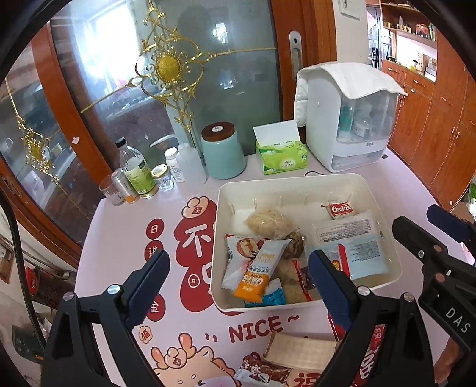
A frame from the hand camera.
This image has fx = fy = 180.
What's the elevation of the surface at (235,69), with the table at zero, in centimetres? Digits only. 26.1
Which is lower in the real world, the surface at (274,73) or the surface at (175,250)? surface at (175,250)
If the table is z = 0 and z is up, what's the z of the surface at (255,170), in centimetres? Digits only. 0.0
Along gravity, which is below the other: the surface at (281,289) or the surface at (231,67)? surface at (281,289)
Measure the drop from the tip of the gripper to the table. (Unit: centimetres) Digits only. 21.1
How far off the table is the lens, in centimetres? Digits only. 33.1
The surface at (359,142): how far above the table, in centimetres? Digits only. 10.8
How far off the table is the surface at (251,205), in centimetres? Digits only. 1.7
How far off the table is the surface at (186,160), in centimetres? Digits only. 8.6
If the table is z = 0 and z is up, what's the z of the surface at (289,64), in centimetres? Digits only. 26.4
